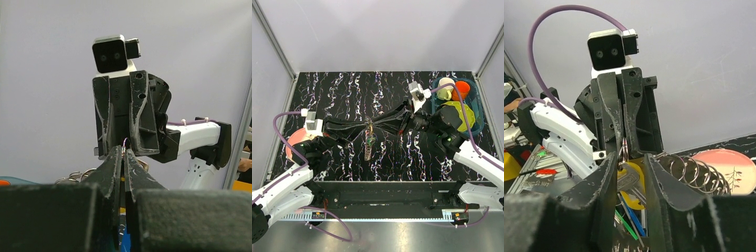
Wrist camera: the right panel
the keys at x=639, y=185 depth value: 16.1cm
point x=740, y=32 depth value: 62.7cm
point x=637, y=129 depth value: 21.9cm
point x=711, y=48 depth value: 65.4cm
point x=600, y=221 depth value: 7.4cm
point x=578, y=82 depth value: 73.3cm
